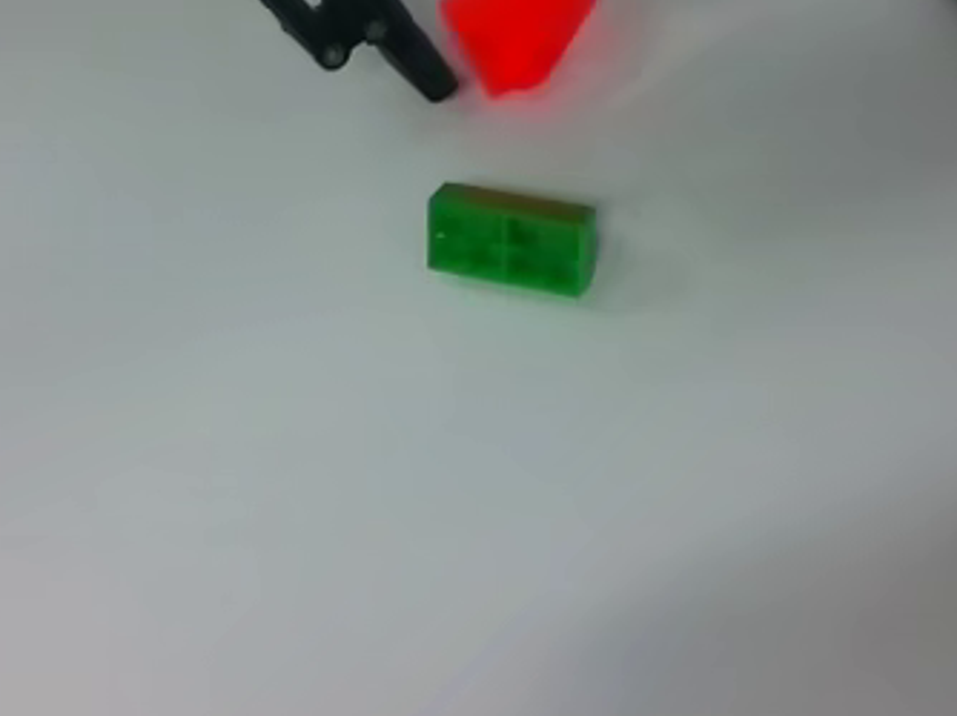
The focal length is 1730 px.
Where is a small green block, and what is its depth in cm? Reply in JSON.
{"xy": [497, 239], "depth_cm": 33.5}
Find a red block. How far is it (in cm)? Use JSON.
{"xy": [517, 18], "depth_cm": 35.5}
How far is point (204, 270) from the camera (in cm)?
36.0
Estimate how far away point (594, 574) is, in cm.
30.7
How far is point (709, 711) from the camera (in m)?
0.291
